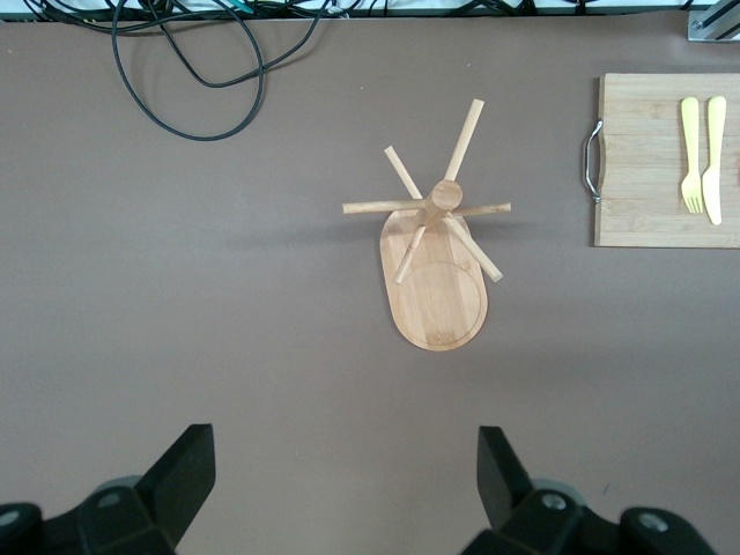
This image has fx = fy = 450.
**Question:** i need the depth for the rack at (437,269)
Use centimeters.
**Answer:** 64.2 cm

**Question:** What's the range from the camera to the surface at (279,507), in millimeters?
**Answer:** 674 mm

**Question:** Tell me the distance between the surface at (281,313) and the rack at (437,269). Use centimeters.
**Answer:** 23.7 cm

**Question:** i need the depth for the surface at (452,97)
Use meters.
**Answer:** 0.642 m

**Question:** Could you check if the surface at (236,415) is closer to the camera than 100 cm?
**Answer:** yes

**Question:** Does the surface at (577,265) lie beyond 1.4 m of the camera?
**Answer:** no

